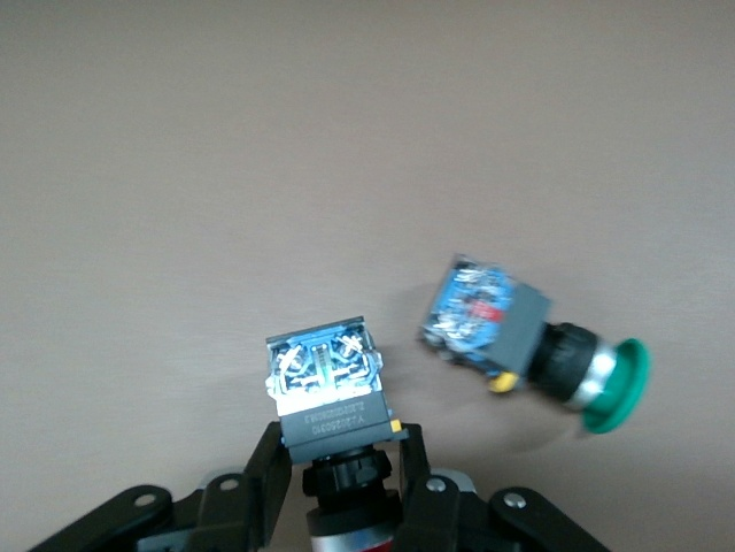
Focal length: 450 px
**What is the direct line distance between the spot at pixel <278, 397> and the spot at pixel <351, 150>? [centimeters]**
12.3 cm

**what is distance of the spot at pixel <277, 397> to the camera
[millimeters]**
138 mm

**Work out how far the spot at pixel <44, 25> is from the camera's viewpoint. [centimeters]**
22.3 cm

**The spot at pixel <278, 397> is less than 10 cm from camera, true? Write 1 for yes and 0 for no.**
0

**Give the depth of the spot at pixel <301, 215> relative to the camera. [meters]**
0.200 m

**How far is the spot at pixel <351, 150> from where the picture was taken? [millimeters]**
210 mm

